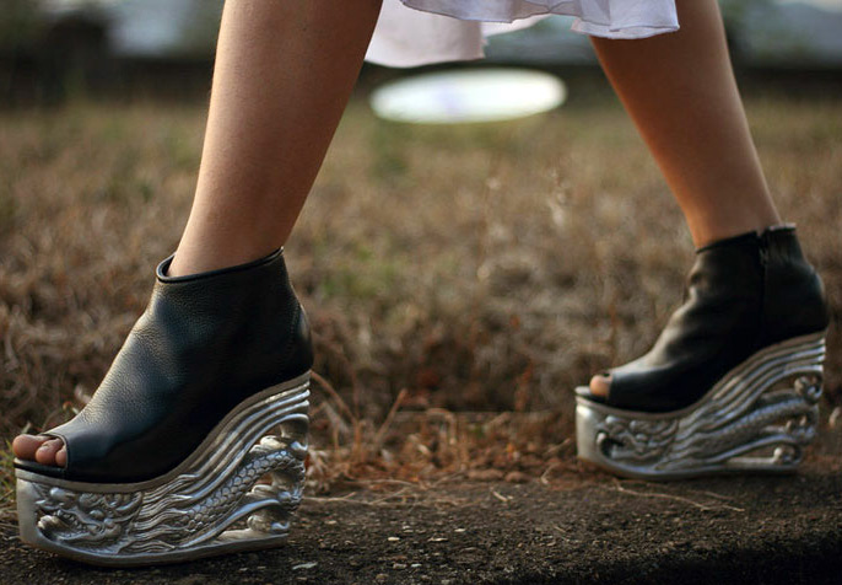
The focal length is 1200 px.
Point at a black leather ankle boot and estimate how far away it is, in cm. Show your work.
Position in the image: (184, 427)
Opposite edges: (81, 557), (290, 286)
Span in the image = √((290 − 81)² + (557 − 286)²) = 342 px
Physical span ≈ 25.0 cm
Distance = focal length × physical span ÷ span in the image = 1200 × 25.0 ÷ 342 = 87.7 cm
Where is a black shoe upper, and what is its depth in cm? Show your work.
Position in the image: (187, 370)
Opposite edges: (52, 476), (287, 279)
Span in the image = √((287 − 52)² + (476 − 279)²) = 307 px
Physical span ≈ 22.4 cm
Distance = focal length × physical span ÷ span in the image = 1200 × 22.4 ÷ 307 = 87.6 cm
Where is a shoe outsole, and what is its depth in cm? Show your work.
Position in the image: (185, 494)
Opposite edges: (31, 543), (306, 452)
Span in the image = √((306 − 31)² + (543 − 452)²) = 290 px
Physical span ≈ 21.4 cm
Distance = focal length × physical span ÷ span in the image = 1200 × 21.4 ÷ 290 = 88.6 cm
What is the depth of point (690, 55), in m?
1.053
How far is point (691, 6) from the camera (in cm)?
104.4
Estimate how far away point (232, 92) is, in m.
0.876
